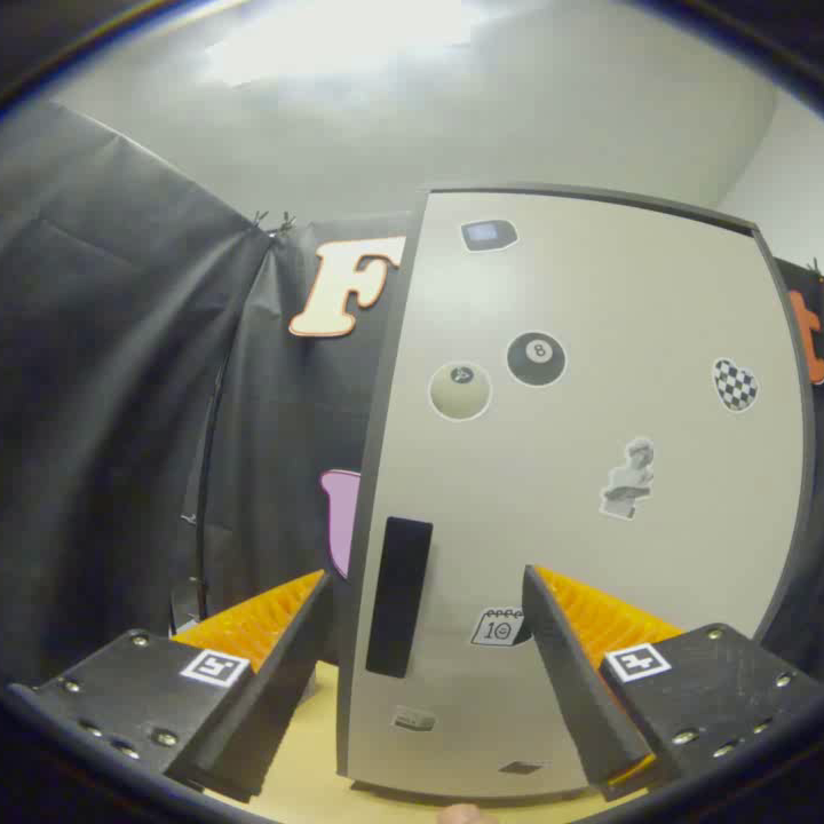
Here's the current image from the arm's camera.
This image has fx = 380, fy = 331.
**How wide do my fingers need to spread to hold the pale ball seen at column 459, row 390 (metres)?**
It measures about 0.042 metres.

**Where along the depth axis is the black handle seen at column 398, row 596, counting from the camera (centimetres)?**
About 22.9 centimetres.

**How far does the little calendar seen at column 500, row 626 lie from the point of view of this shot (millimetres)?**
I'd say 216 millimetres.

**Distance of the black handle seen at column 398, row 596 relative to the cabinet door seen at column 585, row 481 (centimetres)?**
The distance is about 15.2 centimetres.

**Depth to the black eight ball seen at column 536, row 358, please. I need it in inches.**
Around 9.7 inches.

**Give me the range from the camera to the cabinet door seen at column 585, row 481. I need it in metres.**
About 0.226 metres from the camera.

